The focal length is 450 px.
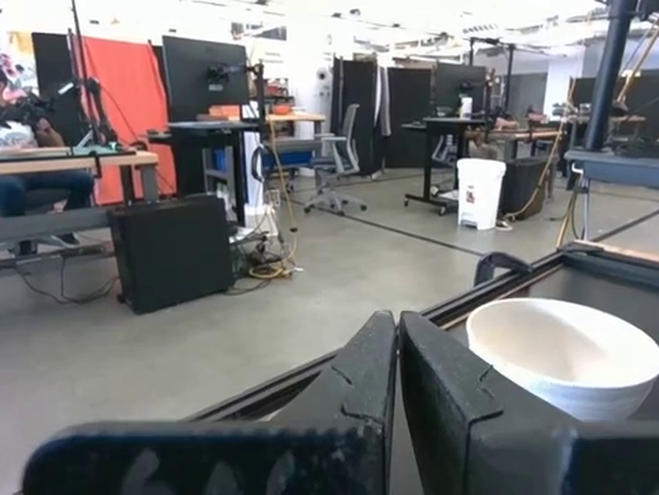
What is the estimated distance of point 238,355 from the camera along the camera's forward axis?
2.07 m

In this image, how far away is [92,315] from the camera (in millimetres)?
2495

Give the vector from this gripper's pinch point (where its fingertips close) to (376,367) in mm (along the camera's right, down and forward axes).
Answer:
(-9, 0, -36)

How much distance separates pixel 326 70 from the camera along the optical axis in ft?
19.67

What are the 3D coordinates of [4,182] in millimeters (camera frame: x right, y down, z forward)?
(-1655, -333, 2362)

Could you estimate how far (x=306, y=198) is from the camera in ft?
16.84

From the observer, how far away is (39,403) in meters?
1.77

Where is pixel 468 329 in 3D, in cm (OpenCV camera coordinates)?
(11.8, 6.9, 36.6)

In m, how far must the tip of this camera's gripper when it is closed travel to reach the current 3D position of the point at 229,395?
1.82

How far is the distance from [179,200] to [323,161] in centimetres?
240.5

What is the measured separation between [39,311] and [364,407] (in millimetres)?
2980

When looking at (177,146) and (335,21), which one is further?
(335,21)

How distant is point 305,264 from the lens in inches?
126.63

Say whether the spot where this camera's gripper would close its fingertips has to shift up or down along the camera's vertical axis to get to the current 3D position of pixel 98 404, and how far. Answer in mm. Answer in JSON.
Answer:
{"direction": "down", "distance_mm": 585}

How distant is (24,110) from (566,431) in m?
2.99

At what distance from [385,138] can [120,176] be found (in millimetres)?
3276

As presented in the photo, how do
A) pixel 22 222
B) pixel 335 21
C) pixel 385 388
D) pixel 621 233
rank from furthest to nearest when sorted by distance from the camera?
pixel 335 21 → pixel 621 233 → pixel 22 222 → pixel 385 388

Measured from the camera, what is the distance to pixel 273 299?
2651 mm

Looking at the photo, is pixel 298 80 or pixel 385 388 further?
pixel 298 80

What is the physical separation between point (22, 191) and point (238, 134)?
4.748 feet

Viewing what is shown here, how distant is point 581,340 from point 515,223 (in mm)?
4120

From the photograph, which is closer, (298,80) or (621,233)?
(621,233)

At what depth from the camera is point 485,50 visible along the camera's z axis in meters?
5.30

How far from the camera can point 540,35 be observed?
5.00 meters

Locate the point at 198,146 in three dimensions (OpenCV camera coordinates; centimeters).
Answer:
(-89.3, -69.2, 311.4)

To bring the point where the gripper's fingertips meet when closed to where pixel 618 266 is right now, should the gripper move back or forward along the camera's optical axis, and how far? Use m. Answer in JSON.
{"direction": "forward", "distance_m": 0.581}

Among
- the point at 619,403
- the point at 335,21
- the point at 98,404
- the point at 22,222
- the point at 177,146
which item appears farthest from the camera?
the point at 335,21
